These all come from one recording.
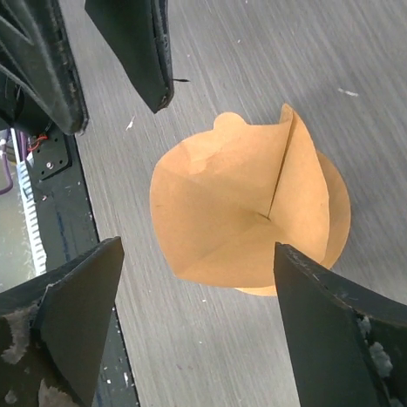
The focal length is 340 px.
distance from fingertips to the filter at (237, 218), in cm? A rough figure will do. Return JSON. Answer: {"result_cm": 10}
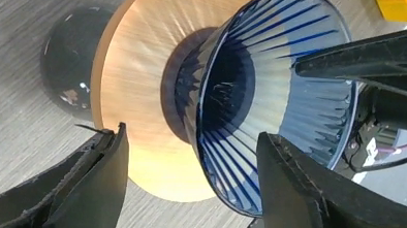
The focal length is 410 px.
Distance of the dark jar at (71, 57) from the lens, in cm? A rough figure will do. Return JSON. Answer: {"result_cm": 30}
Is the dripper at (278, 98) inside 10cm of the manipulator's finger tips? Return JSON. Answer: {"result": true}
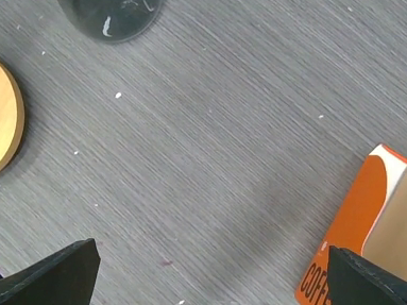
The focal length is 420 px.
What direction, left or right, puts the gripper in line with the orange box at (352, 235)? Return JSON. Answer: {"result": "right"}
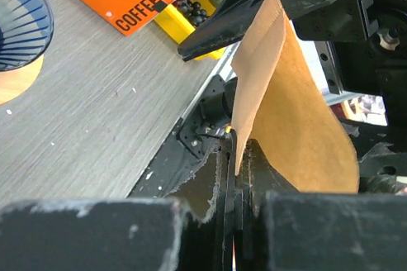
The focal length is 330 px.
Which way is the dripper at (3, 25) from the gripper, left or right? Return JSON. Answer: {"result": "left"}
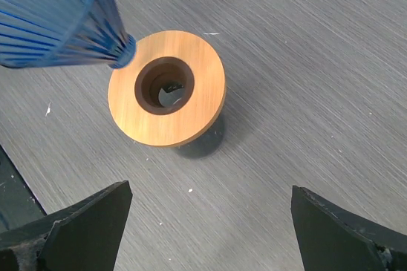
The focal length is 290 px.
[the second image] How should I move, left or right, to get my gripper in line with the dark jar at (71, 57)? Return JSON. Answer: {"result": "left"}
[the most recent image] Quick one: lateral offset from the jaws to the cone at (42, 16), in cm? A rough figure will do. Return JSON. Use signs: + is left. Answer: {"left_cm": 10}
